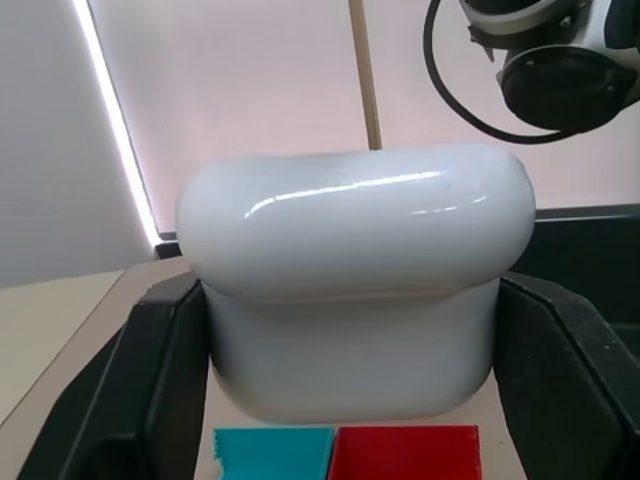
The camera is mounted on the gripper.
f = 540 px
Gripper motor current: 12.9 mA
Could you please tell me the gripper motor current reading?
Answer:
The gripper motor current is 12.9 mA.
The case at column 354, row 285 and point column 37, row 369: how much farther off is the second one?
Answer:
15.1 inches.
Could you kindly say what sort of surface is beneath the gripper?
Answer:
A plain, light beige tabletop
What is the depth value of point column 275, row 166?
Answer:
3.2 inches.
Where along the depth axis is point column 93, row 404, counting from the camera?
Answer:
2.5 inches.
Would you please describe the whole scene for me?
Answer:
A glossy white object with rounded edges is held between two dark gripper fingers above a light-coloured surface. Part of a teal item and part of a red item sit side by side below it. In the background there are pale panels, a bright strip of light on the left, and part of a black and white robotic device with a cable at the upper right.
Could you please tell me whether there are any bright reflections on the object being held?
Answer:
Yes, there are bright, shiny highlights along the upper part of its glossy surface.
